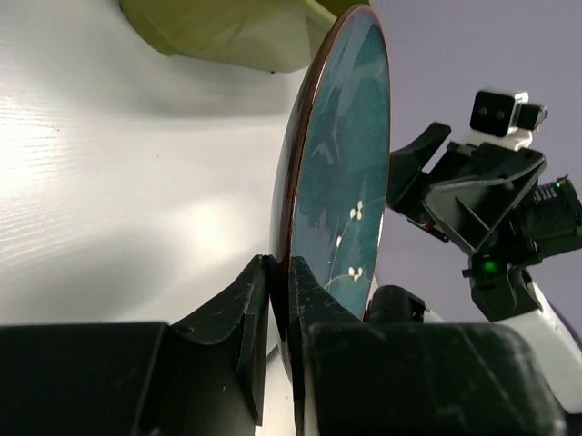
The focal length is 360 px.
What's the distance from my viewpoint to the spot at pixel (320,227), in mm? Looks like 185 mm.
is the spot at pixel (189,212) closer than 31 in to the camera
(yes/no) yes
